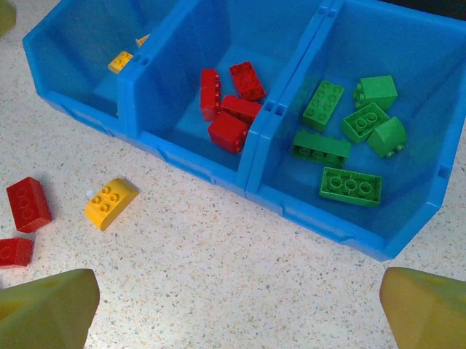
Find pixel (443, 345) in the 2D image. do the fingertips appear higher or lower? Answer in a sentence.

In the 2D image, the fingertips appear higher than pixel (443, 345).

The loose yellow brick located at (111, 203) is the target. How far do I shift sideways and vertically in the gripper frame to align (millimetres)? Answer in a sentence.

The alignment correction needed for the loose yellow brick located at (111, 203) in gripper coordinates is 149 mm to the left and 106 mm down.

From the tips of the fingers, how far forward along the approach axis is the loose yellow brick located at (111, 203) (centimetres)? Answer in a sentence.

The loose yellow brick located at (111, 203) lies ahead of the gripper tips, along the gripper axis, by 22.2 cm.

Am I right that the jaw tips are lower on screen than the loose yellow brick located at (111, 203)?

Yes.

